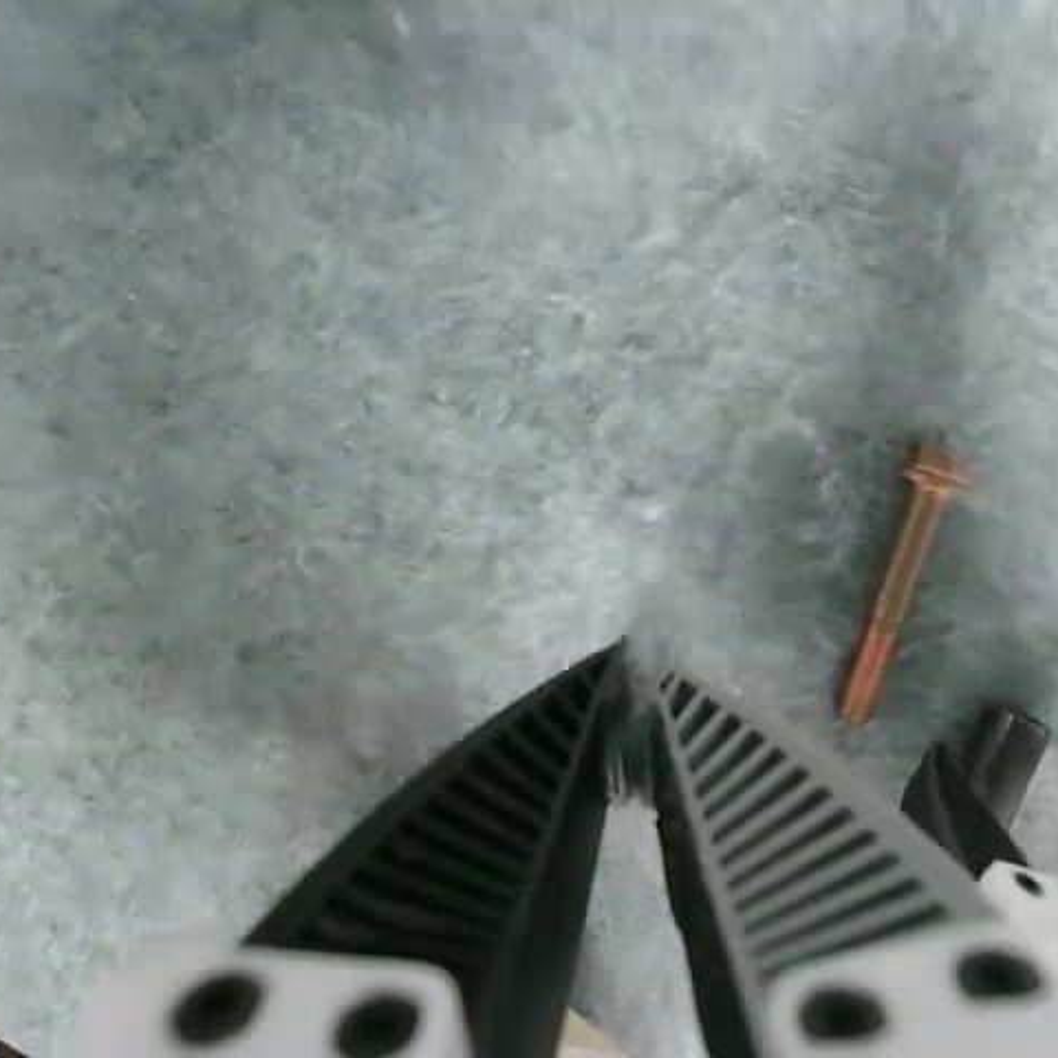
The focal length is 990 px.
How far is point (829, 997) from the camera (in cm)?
7.1
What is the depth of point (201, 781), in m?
0.25
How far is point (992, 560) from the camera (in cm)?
26.1
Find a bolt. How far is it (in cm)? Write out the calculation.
Location: (895, 578)
Endpoints: (840, 709), (946, 448)
Size in the image = sqrt((946 - 840)^2 + (709 - 448)^2) = 282 px
Real size ≈ 7.2 cm
Distance = focal length * real size / size in the image = 990 * 7.2 / 282 = 25.3 cm
